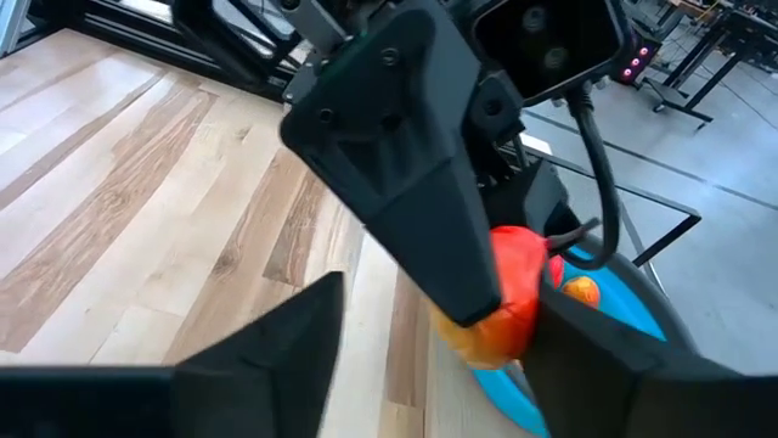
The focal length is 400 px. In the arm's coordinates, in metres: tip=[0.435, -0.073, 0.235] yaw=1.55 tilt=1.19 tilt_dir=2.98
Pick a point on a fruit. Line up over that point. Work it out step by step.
Fruit: pixel (505, 298)
Where the gripper would land: (427, 288)
Offset right in the picture ≈ 0.009 m
Offset up in the picture ≈ -0.014 m
Picture right, in the arm's axes = (cos(yaw), sin(yaw)) = (cos(1.55), sin(1.55)) = (0.021, 1.000)
Picture up, in the arm's axes = (-sin(yaw), cos(yaw)) = (-1.000, 0.021)
Move = offset right · picture right + offset up · picture up = 0.009 · (0.021, 1.000) + (-0.014) · (-1.000, 0.021) = (0.014, 0.009) m
New position = tip + move = (0.435, -0.073) + (0.014, 0.009) = (0.449, -0.064) m
Distance to move = √(0.014² + 0.009²) = 0.017 m
Lined up before moving (within 0.02 m)? 0.017 < 0.02, so yes
